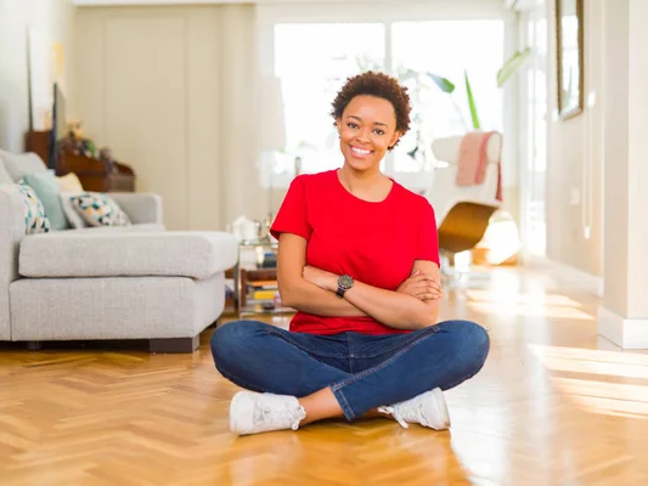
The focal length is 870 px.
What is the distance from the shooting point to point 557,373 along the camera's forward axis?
2.89 m

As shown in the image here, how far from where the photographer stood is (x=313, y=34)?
8.44m

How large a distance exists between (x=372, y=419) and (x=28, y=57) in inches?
216

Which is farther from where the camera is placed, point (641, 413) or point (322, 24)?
point (322, 24)

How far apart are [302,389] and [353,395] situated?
13 cm

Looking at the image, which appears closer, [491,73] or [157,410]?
[157,410]

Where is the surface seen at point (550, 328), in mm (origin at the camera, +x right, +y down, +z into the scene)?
(1020, 387, 3944)

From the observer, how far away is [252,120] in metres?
8.43

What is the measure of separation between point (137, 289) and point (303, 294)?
4.35ft

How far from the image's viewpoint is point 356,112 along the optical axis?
7.24 feet

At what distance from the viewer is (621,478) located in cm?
174

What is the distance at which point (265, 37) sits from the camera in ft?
27.6

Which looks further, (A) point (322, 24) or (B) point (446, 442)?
(A) point (322, 24)

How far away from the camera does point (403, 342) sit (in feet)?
7.05

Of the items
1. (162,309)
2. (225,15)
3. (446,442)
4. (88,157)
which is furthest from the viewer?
(225,15)

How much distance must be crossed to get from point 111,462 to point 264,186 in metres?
6.64

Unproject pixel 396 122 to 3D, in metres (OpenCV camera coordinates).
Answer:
(0.19, -0.32, 2.27)

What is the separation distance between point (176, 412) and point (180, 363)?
789 mm

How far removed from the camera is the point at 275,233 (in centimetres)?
224

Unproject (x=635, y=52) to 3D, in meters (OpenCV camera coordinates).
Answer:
(1.19, -0.73, 3.35)

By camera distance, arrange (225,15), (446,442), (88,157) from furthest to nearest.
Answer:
(225,15) → (88,157) → (446,442)

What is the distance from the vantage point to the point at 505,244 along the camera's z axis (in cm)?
787

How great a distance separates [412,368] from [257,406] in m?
0.38
